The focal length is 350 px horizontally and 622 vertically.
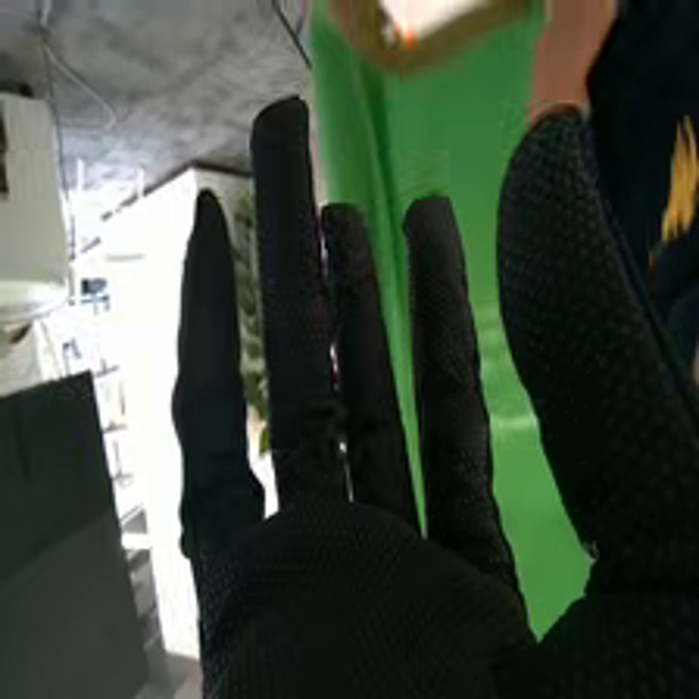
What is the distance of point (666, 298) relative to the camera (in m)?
0.53

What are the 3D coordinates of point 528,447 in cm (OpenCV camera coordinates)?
(58.2, 18.8, 116.1)

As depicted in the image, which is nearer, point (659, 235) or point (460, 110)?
point (659, 235)

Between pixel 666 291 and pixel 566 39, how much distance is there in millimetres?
265

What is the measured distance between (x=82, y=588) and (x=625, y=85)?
994 millimetres

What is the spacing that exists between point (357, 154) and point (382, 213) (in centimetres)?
15.0

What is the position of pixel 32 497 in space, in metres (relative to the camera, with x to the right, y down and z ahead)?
(-0.520, 0.138, 0.568)

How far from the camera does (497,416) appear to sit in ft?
3.86

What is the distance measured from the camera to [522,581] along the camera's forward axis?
3.978 feet

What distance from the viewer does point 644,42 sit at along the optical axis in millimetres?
504

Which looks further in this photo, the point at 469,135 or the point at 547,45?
the point at 469,135

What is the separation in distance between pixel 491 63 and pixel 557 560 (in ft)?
3.06

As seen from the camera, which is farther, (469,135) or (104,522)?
(469,135)

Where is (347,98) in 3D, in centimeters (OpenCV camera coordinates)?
(-1.8, -49.0, 123.3)

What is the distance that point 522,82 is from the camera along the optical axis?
3.484ft

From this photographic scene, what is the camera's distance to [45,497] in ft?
1.91

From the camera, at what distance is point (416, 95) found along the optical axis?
1.15 m

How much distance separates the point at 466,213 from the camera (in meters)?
1.14

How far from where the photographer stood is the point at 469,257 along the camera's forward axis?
1148mm

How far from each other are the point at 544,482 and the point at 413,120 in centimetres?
80.0

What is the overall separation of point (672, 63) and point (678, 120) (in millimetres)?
45
